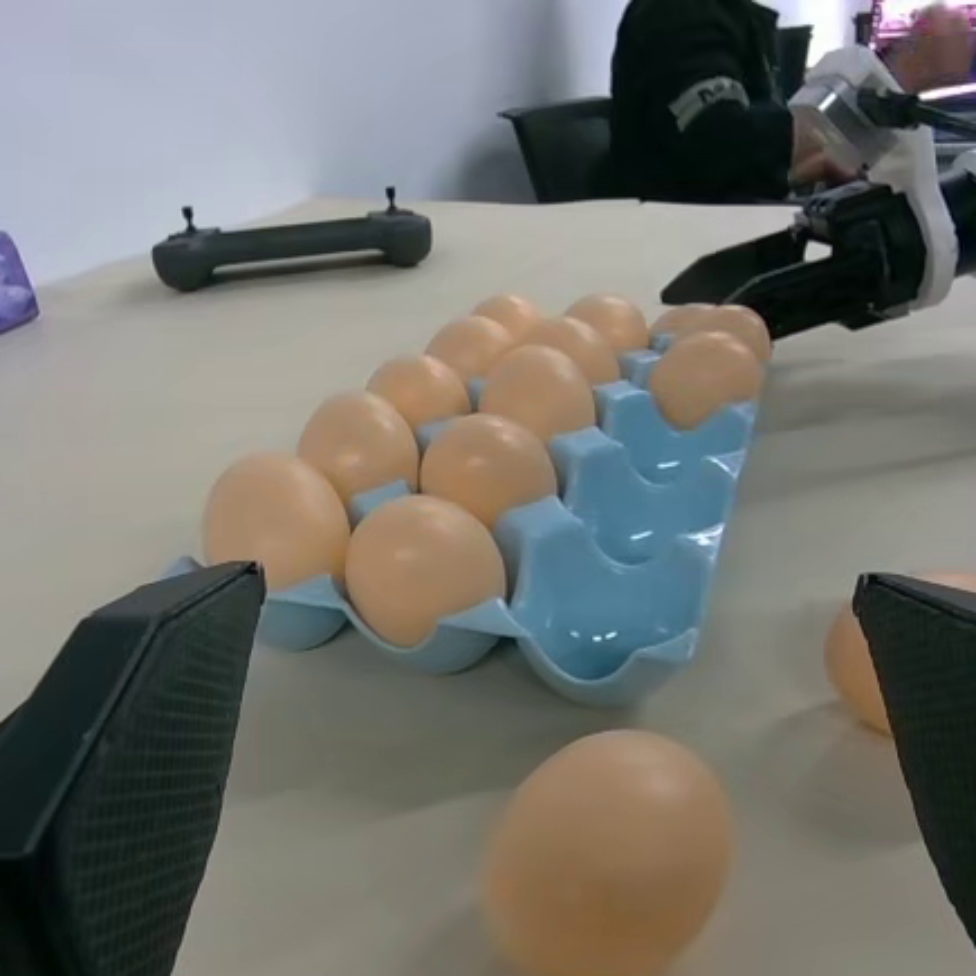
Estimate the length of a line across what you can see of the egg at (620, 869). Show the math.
Physical size ≈ 3.7 cm
Edge pixels: (504, 811), (709, 913)
Size in pixels = √((709 − 504)² + (913 − 811)²) = 229 px
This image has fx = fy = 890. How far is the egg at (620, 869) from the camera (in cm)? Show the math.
Depth = focal length × physical size / size in pixels = 890 × 3.7 / 229 = 14.4 cm
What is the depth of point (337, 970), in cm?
15.9
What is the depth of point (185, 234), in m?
0.653
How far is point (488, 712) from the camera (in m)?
0.223
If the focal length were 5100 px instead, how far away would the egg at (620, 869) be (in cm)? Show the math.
Depth = focal length × physical size / size in pixels = 5100 × 3.7 / 229 = 82.4 cm
